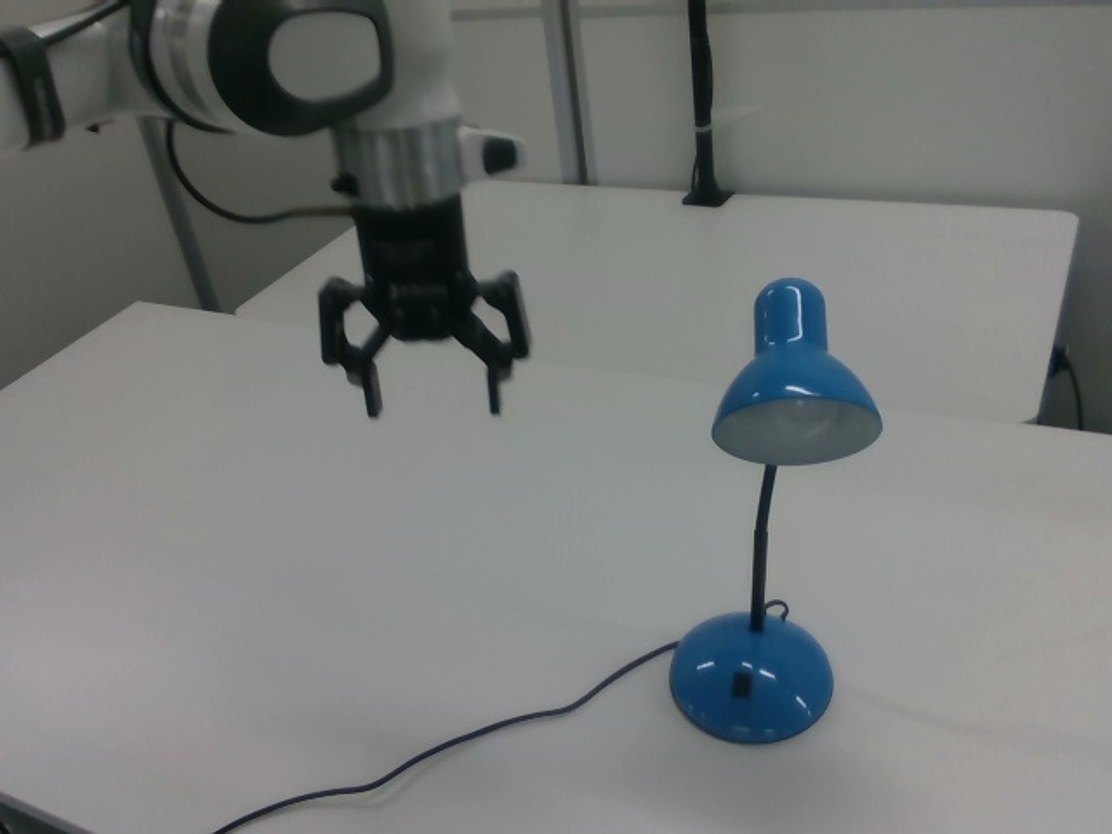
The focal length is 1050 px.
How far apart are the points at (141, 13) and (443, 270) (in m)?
0.24
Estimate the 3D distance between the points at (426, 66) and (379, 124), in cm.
4.6
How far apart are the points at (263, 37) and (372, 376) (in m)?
0.28
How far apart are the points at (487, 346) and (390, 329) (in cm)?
7.0
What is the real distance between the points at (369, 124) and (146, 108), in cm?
14.1
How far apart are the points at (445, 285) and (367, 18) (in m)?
0.19
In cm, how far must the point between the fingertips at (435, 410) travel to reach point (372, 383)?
5.1
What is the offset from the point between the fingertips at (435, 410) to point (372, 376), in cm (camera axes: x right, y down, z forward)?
-4.5, -2.6, -1.1
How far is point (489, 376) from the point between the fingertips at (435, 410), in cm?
5.7
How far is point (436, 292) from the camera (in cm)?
74.3
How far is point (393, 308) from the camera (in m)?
0.74
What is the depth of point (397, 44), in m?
0.64
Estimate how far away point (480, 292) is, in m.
0.75
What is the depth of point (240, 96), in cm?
58.7
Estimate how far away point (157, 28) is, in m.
0.62
